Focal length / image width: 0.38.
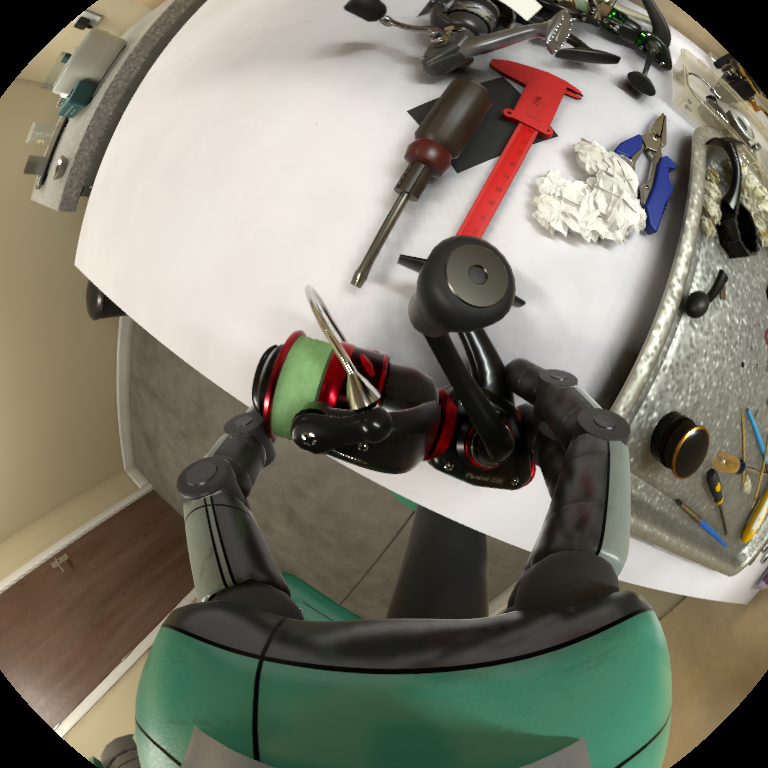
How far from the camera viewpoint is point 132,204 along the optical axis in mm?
190

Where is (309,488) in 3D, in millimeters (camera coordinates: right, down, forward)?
(-321, 450, 1160)

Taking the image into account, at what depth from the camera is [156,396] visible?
4.357 feet

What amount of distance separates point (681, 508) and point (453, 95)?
321 millimetres

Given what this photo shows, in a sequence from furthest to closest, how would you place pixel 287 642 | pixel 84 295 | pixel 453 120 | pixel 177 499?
pixel 177 499 → pixel 84 295 → pixel 453 120 → pixel 287 642

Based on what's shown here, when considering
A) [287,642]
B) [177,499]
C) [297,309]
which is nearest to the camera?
[287,642]

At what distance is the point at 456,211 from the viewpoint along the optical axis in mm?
134

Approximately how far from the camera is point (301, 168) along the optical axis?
5.77 inches

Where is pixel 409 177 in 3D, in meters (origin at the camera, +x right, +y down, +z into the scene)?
(0.013, -0.103, 0.118)

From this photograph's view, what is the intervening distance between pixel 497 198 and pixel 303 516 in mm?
1378

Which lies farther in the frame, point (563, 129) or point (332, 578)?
point (332, 578)

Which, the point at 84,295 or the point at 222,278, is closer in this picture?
the point at 222,278

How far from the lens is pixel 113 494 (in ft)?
4.38

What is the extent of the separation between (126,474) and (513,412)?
2615mm

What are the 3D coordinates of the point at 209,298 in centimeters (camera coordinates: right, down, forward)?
(-13.3, -6.5, 18.6)

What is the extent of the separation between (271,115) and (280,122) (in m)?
0.02

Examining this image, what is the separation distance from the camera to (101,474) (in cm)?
132.1

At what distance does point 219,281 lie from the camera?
0.18 meters

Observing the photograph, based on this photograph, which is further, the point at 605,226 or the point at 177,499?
the point at 177,499

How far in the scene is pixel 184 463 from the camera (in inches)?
54.71

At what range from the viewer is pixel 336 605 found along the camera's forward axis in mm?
175

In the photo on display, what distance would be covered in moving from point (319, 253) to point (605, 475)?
0.562 feet

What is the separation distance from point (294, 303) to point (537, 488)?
0.637ft
